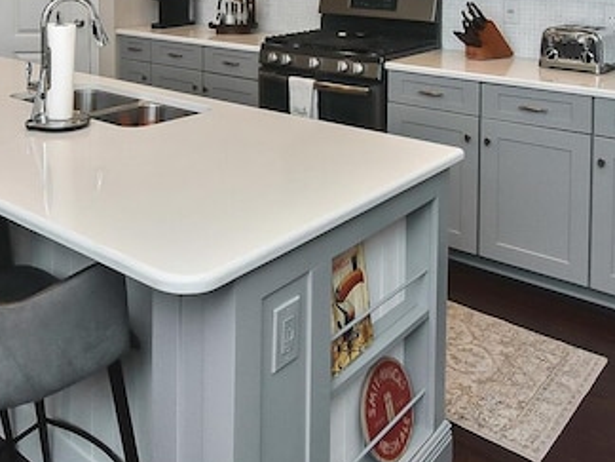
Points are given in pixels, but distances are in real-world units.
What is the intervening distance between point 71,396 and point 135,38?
11.6 feet

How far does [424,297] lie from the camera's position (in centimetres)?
233

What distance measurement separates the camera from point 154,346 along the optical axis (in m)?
1.61

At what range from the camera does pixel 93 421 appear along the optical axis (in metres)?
2.21

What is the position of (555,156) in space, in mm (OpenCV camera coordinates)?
(1006, -306, 3554)

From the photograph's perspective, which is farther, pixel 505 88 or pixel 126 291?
pixel 505 88

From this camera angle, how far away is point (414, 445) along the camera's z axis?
2.38m

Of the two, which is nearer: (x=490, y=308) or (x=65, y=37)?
(x=65, y=37)

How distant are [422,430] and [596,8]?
237 cm

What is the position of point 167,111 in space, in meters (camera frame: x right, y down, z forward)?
(-0.48, -0.41, 2.90)

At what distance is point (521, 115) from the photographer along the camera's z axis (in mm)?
3617

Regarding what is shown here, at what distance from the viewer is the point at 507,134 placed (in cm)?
367

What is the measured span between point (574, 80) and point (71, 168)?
229cm

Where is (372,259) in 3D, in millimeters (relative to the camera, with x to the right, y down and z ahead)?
(165, 71, 2207)

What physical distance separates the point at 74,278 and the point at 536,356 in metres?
2.03

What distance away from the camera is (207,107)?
281cm

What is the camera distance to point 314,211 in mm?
1745

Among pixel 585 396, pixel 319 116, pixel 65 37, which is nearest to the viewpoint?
pixel 65 37

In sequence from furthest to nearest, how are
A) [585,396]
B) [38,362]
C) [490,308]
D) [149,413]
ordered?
[490,308] → [585,396] → [149,413] → [38,362]

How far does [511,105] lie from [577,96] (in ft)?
0.96

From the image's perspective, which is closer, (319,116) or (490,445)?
(490,445)

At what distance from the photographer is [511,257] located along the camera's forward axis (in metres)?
3.80

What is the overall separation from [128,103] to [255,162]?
1.04 metres
